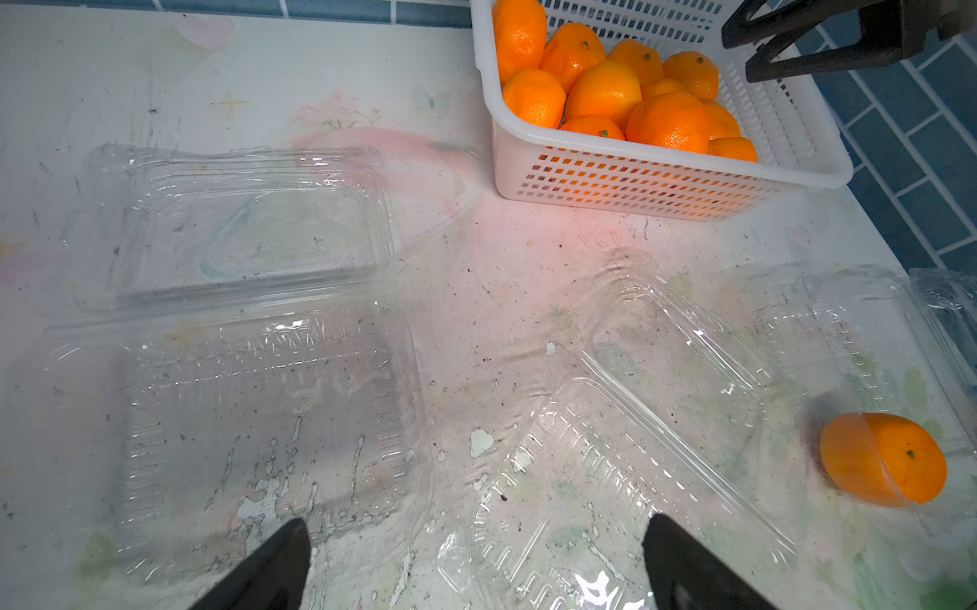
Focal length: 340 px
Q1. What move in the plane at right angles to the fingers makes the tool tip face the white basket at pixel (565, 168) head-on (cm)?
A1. right by 7.4, up by 6.8

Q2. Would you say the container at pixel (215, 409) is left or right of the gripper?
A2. left

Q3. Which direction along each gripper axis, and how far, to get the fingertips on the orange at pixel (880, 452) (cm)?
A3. right by 33.4, down by 12.7, forward by 14.6

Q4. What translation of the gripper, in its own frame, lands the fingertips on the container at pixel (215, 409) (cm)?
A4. left by 18.1, down by 6.8, forward by 12.5

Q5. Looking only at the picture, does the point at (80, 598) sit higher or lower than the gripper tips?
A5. lower

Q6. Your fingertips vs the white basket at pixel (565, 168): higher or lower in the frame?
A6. lower

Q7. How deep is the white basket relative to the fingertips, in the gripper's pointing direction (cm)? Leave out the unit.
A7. 25.2

